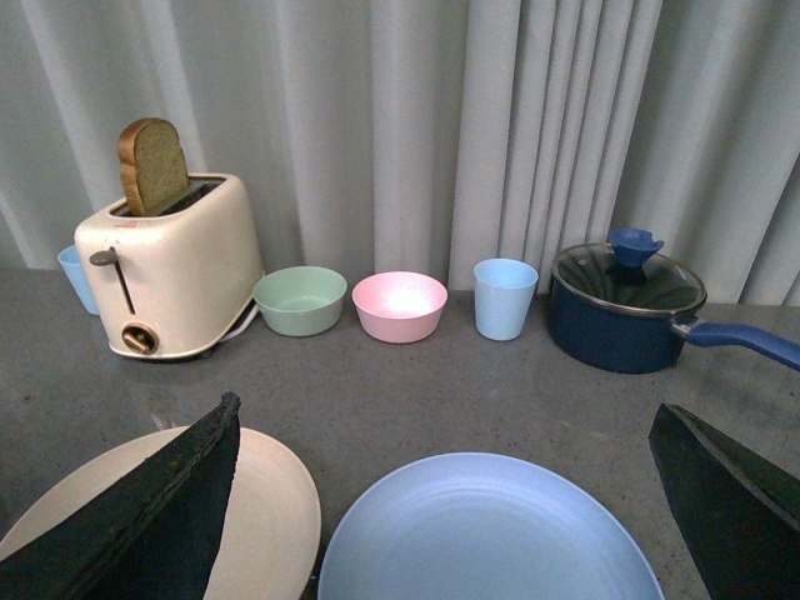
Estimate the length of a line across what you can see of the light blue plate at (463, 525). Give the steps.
True size ≈ 20.7 cm
Opposite edges: (339, 526), (620, 526)
Size in pixels = 620 − 339 = 281 px
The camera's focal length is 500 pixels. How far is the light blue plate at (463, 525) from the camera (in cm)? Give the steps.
Depth = focal length × true size ÷ size in pixels = 500 × 20.7 ÷ 281 = 36.8 cm
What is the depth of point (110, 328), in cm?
54.5
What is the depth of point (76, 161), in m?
0.662
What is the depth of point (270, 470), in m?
0.413
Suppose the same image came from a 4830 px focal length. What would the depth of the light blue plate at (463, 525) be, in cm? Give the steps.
Depth = focal length × true size ÷ size in pixels = 4830 × 20.7 ÷ 281 = 355.8 cm
